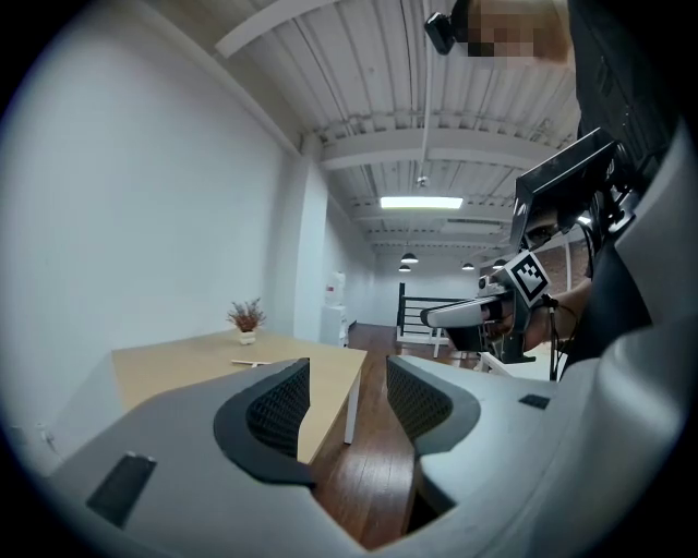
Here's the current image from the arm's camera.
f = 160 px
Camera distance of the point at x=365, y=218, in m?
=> 3.696 metres.
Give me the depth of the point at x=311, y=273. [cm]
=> 179.7 centimetres.
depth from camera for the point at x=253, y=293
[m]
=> 1.335 metres.
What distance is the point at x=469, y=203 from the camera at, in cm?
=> 290.2 centimetres.
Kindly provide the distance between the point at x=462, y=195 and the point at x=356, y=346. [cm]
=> 372.0 centimetres.
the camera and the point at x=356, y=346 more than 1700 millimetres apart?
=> Yes.
